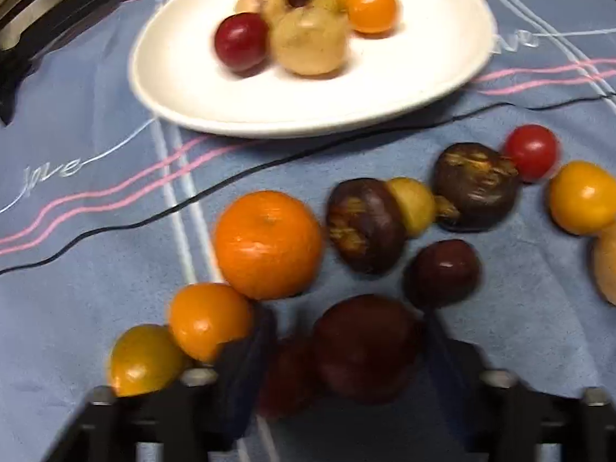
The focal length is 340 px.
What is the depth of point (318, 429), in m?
0.12
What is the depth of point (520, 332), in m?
0.13
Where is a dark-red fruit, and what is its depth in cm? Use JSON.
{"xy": [367, 346], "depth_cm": 10.4}
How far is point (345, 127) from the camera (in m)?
0.15
